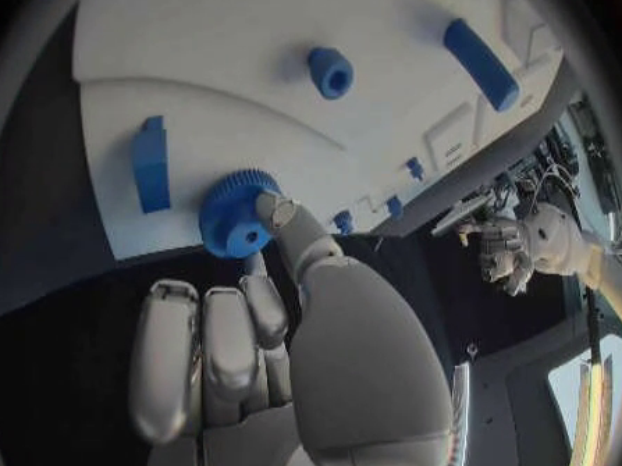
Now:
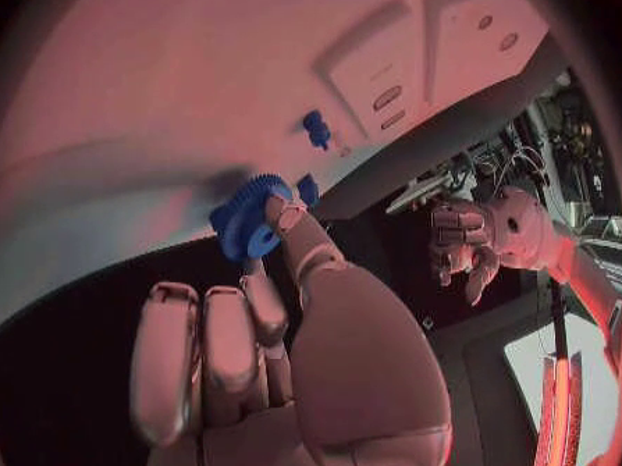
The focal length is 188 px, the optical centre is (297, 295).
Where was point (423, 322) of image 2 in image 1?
[468, 348]
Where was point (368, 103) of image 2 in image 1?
[443, 151]
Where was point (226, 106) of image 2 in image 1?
[383, 148]
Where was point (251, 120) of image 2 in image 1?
[388, 157]
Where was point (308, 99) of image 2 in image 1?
[415, 148]
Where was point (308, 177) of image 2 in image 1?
[396, 196]
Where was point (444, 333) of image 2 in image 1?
[488, 360]
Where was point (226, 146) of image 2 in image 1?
[370, 169]
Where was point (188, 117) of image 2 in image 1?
[368, 150]
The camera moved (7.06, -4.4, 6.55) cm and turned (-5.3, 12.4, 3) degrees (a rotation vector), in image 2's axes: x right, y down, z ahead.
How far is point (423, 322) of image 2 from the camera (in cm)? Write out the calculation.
Same point in image 1: (468, 348)
Lens distortion: too large to triangulate
Estimated depth ≈ 253.5 cm
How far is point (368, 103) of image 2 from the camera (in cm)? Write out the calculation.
Same point in image 1: (443, 151)
Lens distortion: too large to triangulate
Estimated depth ≈ 9.5 cm
